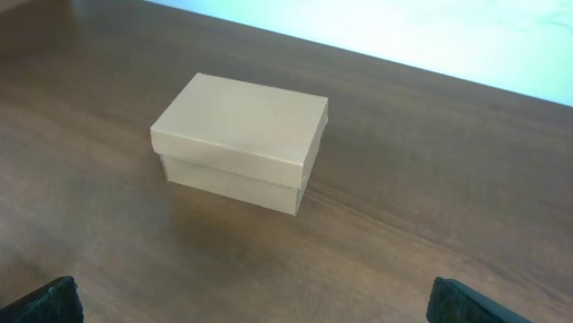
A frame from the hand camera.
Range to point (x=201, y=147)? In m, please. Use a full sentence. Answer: Seen from the camera, point (x=201, y=147) lies at a depth of 0.442 m.
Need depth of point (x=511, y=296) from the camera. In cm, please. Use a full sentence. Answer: Point (x=511, y=296) has a depth from the camera of 43.0 cm.
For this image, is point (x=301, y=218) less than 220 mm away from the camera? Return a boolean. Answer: False
